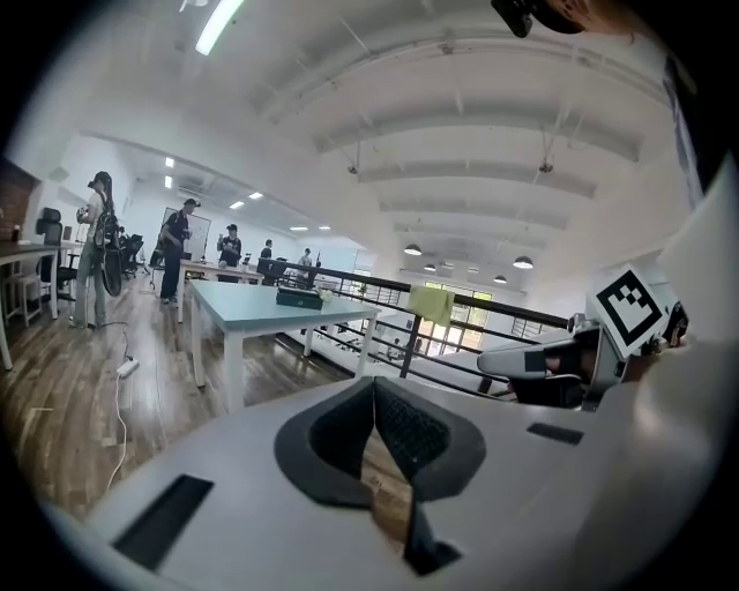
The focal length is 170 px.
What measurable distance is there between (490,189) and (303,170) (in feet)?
13.468

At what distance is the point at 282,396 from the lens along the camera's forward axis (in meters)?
1.117

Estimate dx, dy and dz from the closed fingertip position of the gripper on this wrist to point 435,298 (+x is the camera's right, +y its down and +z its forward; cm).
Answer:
(52.0, -2.5, 124.5)

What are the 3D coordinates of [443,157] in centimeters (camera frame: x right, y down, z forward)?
(146.8, -274.6, 280.4)

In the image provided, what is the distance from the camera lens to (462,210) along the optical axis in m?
4.180

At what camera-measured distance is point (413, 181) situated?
382.8 centimetres

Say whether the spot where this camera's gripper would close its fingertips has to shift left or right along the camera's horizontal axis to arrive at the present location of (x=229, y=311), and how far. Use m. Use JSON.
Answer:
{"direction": "left", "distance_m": 0.506}

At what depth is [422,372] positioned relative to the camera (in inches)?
63.79

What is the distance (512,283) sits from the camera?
5.497 metres

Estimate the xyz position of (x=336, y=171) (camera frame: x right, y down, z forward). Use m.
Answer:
(-0.785, -2.887, 3.544)

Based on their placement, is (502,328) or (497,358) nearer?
(497,358)

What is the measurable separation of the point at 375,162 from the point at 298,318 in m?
4.142

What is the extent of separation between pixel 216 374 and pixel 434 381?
184.5cm

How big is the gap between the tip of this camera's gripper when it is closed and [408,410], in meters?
0.038

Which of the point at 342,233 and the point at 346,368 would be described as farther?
the point at 342,233

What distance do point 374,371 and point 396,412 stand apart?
1.711m

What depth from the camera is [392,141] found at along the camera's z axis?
2.664 metres

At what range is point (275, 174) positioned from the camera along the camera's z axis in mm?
2486

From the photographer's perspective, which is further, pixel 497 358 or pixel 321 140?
pixel 321 140

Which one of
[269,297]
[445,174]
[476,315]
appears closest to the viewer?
[269,297]

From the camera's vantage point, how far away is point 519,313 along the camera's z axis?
117.1 cm

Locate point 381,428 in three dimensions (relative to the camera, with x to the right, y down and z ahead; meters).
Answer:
(0.007, 0.079, 0.089)

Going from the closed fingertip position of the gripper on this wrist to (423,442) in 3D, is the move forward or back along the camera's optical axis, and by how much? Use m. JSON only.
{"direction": "back", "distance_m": 0.047}

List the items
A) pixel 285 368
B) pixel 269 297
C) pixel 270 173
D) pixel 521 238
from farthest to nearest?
pixel 521 238
pixel 270 173
pixel 285 368
pixel 269 297

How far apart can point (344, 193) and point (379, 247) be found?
7.544ft

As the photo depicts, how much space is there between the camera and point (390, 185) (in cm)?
417.9

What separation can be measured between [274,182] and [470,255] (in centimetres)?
640.0
